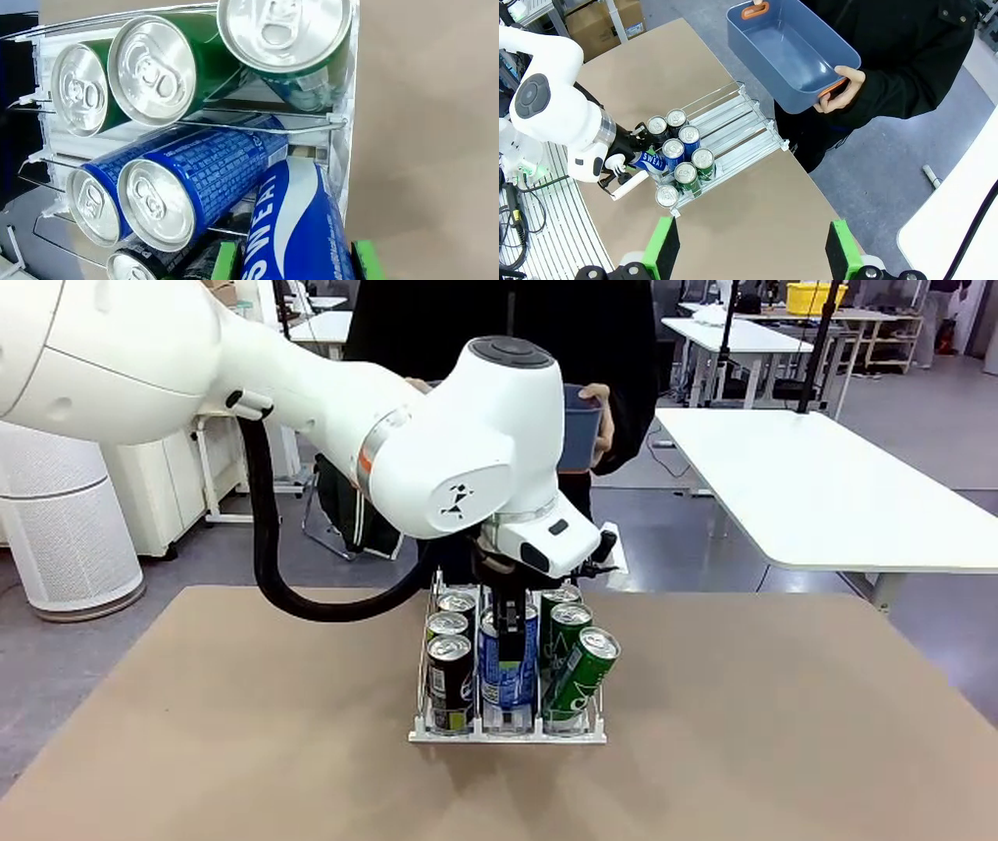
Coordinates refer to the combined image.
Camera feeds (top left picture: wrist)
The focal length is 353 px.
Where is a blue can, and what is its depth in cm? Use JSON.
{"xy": [294, 253], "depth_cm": 12.3}
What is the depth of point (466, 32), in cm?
23.7
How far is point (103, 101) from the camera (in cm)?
16.2
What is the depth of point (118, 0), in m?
0.291
